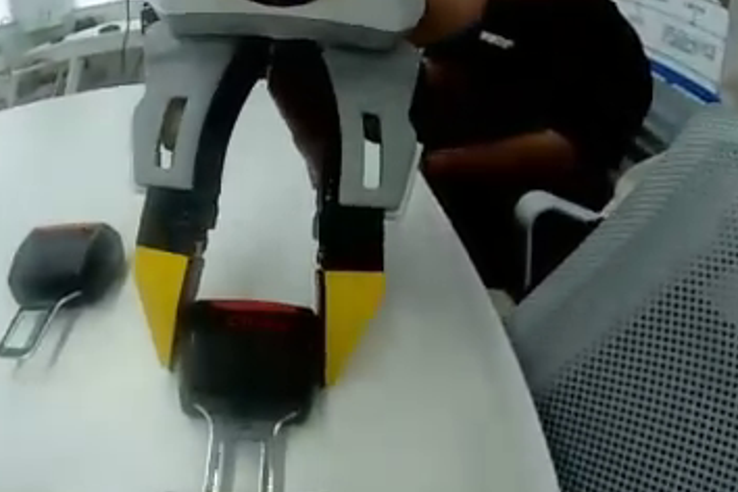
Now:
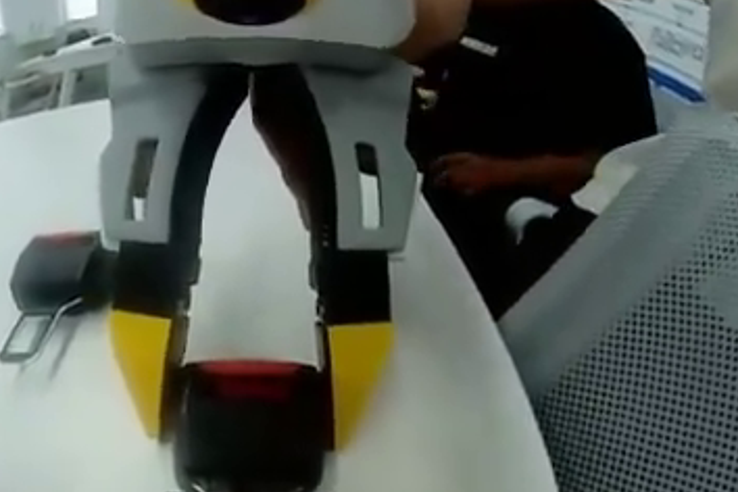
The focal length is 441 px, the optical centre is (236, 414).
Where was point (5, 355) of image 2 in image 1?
[2, 350]
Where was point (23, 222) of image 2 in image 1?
[24, 212]
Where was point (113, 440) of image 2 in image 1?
[111, 437]
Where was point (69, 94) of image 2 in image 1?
[76, 81]
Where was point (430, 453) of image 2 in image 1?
[432, 454]
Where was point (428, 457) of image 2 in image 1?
[430, 458]
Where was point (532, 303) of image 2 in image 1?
[538, 301]
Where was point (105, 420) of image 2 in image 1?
[103, 415]
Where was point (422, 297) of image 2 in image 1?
[427, 292]
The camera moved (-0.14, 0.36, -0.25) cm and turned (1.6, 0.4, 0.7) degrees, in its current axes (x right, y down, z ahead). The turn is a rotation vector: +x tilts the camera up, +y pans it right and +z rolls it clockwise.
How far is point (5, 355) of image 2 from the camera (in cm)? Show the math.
In image 1: (2, 350)
Lens distortion: too large to triangulate
Estimated depth ≈ 18.6 cm
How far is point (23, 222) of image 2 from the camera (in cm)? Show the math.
In image 1: (24, 212)
Lens distortion: too large to triangulate
Estimated depth ≈ 27.2 cm
